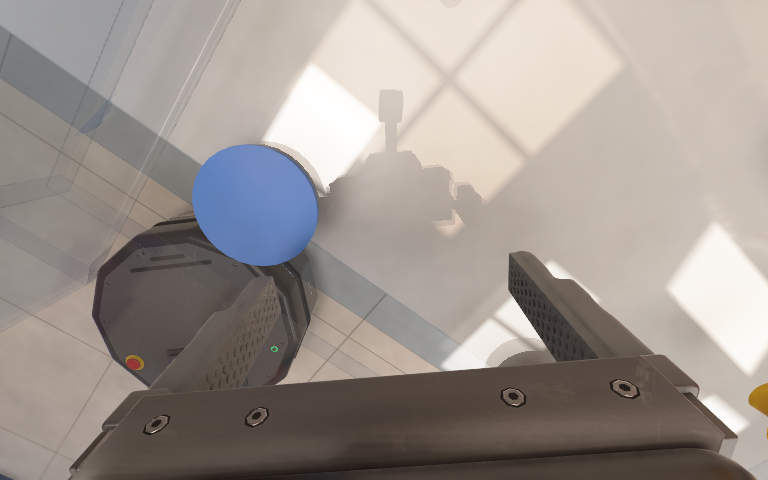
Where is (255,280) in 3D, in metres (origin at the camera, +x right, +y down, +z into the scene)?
(-0.060, 0.019, 0.157)

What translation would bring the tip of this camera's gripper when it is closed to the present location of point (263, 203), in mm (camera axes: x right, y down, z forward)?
(-67, -40, 15)

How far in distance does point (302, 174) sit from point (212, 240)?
64 mm

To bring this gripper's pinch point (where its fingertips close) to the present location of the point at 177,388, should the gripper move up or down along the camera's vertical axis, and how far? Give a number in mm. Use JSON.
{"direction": "down", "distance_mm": 21}

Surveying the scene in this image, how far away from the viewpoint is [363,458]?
2.23 inches

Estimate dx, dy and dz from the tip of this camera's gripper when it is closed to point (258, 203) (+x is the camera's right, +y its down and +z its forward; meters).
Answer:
(-0.069, -0.040, 0.015)

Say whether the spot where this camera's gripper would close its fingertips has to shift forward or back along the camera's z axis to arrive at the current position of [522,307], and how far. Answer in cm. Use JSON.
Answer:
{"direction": "back", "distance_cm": 2.0}

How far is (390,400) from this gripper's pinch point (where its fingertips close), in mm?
96

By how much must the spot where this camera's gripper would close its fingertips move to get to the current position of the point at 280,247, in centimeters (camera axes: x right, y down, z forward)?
(-6.0, -1.6, 2.4)

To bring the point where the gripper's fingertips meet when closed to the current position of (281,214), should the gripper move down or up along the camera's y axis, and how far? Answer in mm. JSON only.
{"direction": "up", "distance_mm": 34}

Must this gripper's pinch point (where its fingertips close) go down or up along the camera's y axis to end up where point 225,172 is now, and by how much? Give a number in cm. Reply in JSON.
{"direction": "up", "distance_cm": 5.5}

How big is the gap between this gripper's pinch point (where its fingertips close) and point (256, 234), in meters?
0.08

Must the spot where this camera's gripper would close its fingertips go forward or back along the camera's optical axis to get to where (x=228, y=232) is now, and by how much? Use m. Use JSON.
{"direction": "forward", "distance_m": 0.021}

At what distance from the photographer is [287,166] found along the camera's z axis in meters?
0.17

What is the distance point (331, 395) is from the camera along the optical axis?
70 millimetres

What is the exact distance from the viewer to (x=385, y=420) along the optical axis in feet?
0.21

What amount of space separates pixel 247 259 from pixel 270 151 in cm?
6.2

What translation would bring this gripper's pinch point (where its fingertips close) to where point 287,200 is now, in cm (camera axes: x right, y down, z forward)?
(-5.4, -4.1, 1.4)

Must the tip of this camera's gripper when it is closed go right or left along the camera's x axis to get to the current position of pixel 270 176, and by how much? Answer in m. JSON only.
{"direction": "left", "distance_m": 0.061}

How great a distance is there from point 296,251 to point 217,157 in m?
0.06
